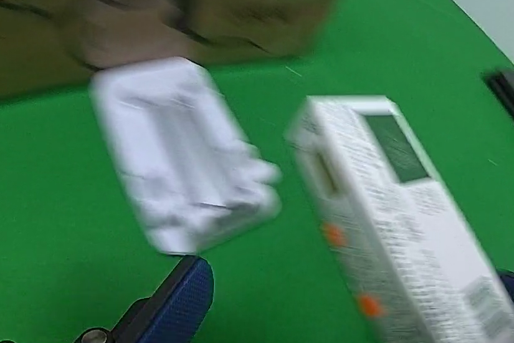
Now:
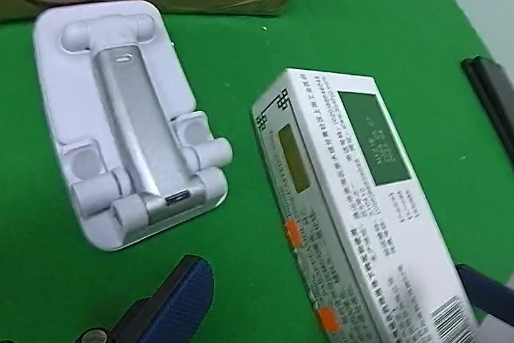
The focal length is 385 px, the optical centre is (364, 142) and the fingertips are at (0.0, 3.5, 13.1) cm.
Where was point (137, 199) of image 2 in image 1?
[198, 210]
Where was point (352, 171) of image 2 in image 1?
[375, 172]
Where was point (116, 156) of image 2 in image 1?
[178, 180]
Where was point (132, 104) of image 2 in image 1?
[185, 140]
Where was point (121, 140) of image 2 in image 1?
[181, 168]
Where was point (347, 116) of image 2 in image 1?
[366, 131]
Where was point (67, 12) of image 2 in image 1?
[122, 73]
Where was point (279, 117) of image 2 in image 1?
[310, 137]
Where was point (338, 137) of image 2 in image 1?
[360, 145]
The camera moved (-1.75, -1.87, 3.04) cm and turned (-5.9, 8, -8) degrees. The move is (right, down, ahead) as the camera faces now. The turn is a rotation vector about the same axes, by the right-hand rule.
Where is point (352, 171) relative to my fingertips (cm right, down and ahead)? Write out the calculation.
Same point in image 1: (375, 172)
Lens distortion: small
With the camera's turn undone = (375, 172) rotated by (5.9, -8, 8) degrees = (320, 130)
Disparity in y = 130 − 171 = -41 px
Pixels from centre = 130 − 142 = -12 px
Depth = (focal length × move down − pixels from centre × move ahead) / disparity = (385 × (-1.87) − (-12) × 3.04) / (-41) = (-719.95 − (-36.48)) / (-41) = -683.47 / (-41) = 16.7 cm
Right of the camera = (x − centre x) × depth / focal length = (352 − 364) × 16.7 / 385 = -0.5 cm
Down from the camera = (y − centre y) × depth / focal length = (171 − 142) × 16.7 / 385 = 1.3 cm
Offset = (right, down, depth) − fingertips = (-0.5, 1.3, 16.7) − (0.0, 3.5, 13.1) = (-0.5, -2.2, 3.6) cm
Between the fingers? no
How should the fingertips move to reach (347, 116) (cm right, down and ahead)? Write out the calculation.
Same point in image 1: (366, 131)
Lens distortion: small
With the camera's turn undone = (366, 131) rotated by (5.9, -8, 8) degrees = (316, 87)
Disparity in x = 316 − 347 = -31 px
Pixels from centre = 316 − 364 = -48 px
Depth = (focal length × move right − pixels from centre × move ahead) / disparity = (385 × (-1.75) − (-48) × 3.04) / (-31) = (-673.75 − (-145.92)) / (-31) = -527.83 / (-31) = 17.0 cm
Right of the camera = (x − centre x) × depth / focal length = (347 − 364) × 17.0 / 385 = -0.8 cm
Down from the camera = (y − centre y) × depth / focal length = (116 − 142) × 17.0 / 385 = -1.1 cm
Offset = (right, down, depth) − fingertips = (-0.8, -1.1, 17.0) − (0.0, 3.5, 13.1) = (-0.8, -4.6, 3.9) cm
Between the fingers? no
